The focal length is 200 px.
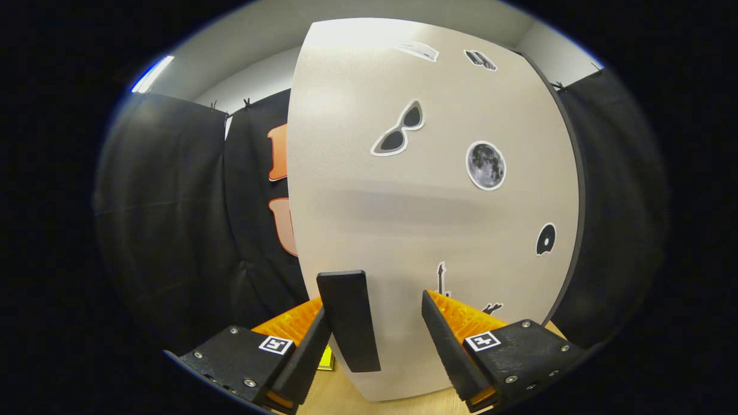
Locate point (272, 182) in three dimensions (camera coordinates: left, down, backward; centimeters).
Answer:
(41.5, -12.4, -77.4)

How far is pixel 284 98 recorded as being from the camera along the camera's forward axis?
0.773 m

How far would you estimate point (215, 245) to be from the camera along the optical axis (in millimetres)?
695

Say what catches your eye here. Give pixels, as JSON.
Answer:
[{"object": "cabinet door", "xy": [361, 168]}]

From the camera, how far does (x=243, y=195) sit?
0.802 m

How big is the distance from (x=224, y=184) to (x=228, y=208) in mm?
150

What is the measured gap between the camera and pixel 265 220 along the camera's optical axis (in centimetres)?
78.5

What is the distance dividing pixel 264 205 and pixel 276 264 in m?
0.306

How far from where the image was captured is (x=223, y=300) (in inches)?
24.63

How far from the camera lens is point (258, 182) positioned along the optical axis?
789 millimetres

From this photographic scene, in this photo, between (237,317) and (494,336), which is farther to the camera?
(237,317)

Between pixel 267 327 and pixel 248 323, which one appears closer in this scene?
pixel 267 327

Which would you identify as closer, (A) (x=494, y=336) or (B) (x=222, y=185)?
(A) (x=494, y=336)

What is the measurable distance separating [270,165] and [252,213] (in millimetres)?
263

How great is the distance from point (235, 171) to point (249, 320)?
0.850 metres

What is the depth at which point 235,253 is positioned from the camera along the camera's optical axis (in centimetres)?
75.9

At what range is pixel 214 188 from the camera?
74.8 cm

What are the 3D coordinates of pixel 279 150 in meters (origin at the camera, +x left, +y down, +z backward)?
(0.389, -0.283, -0.766)
